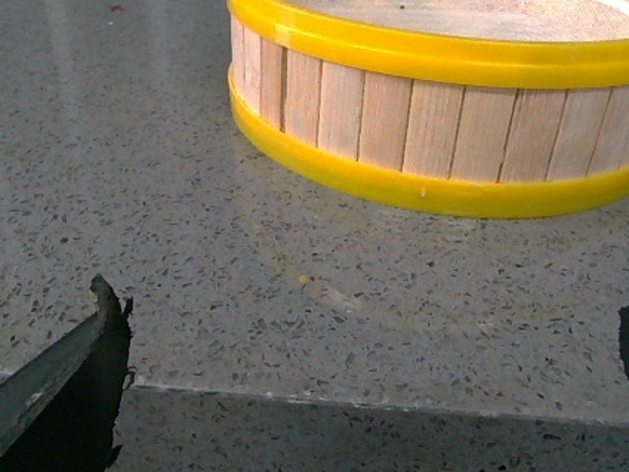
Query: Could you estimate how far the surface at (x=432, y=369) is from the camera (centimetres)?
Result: 16.6 cm
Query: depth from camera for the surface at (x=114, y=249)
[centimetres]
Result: 20.2 cm
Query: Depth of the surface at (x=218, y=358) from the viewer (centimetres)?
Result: 16.6 cm
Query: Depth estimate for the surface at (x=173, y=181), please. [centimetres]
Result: 24.0 cm
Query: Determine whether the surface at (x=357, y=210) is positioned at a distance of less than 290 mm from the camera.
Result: yes
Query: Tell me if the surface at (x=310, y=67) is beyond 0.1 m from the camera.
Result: yes
